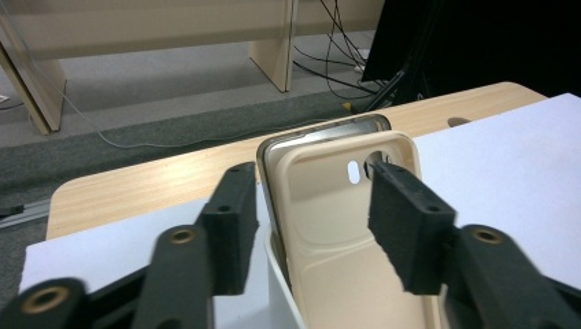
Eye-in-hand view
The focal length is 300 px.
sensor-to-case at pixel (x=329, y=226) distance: 6 in
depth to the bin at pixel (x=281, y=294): 5 in
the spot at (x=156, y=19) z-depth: 50 in
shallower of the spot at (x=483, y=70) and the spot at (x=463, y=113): The spot at (x=463, y=113)
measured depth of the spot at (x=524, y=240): 11 in
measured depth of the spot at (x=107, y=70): 73 in
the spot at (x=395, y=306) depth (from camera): 7 in
